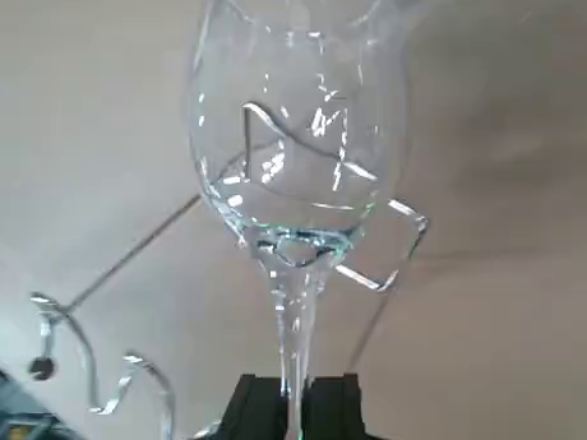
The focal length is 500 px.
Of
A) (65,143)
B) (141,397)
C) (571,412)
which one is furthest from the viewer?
(141,397)

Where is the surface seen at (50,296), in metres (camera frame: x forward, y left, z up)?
(1.000, 0.477, -0.152)

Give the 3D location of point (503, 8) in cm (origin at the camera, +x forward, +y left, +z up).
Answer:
(31.1, -13.5, 13.6)

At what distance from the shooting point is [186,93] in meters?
0.49

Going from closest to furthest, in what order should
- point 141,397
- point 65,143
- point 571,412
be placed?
point 571,412, point 65,143, point 141,397

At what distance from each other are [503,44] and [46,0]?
0.43 metres

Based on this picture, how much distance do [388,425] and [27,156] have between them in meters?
0.63

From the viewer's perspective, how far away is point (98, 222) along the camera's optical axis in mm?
722

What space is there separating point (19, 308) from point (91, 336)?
218 mm

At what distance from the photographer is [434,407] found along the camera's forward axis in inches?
23.95

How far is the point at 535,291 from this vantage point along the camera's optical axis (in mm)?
428

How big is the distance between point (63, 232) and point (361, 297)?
505 millimetres

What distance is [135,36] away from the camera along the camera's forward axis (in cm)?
47.8

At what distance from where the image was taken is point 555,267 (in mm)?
403

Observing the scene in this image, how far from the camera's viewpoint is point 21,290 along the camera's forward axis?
1.05 meters

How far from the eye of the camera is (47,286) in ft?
3.18

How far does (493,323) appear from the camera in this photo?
0.47m

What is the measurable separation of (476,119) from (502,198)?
0.236ft

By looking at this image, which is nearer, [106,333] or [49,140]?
[49,140]

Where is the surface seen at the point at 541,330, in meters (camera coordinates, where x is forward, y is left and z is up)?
(0.452, -0.238, -0.106)

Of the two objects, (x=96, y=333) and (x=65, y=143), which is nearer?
(x=65, y=143)

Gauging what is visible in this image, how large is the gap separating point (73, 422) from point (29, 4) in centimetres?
147.1

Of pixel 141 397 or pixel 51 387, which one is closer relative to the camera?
pixel 141 397
